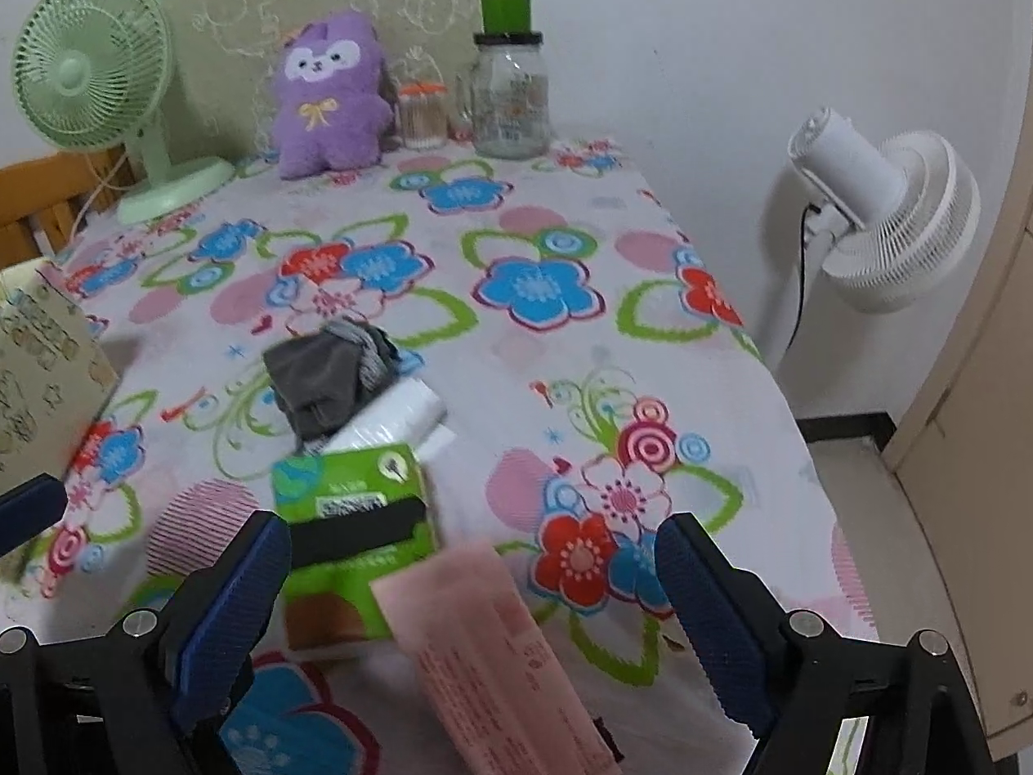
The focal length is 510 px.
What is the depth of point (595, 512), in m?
0.190
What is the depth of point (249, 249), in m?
0.384
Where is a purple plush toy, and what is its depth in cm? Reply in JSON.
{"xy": [333, 118], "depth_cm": 47.5}
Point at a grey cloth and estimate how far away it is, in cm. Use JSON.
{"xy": [333, 372], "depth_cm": 21.1}
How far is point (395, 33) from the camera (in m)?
0.521
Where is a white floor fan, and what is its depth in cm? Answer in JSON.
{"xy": [886, 257], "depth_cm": 43.8}
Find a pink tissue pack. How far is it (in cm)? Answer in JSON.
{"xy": [496, 682], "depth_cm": 12.8}
